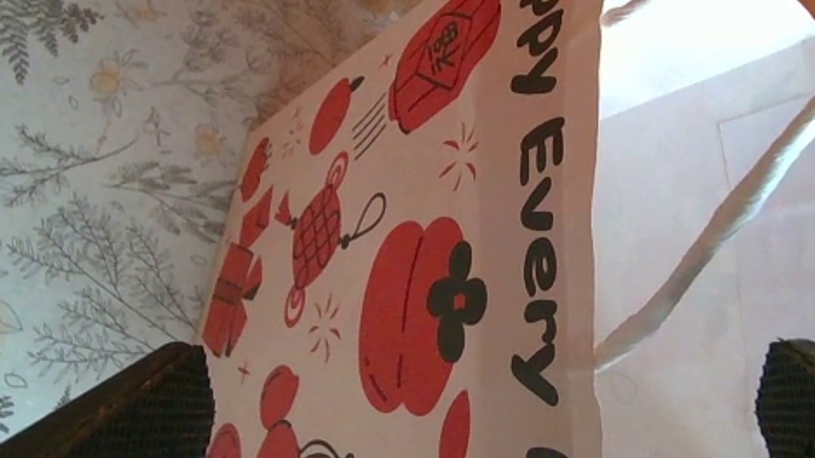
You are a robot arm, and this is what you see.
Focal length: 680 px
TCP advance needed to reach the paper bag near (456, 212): 85 millimetres.
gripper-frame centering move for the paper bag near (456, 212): Left by 7 millimetres, down by 27 millimetres.
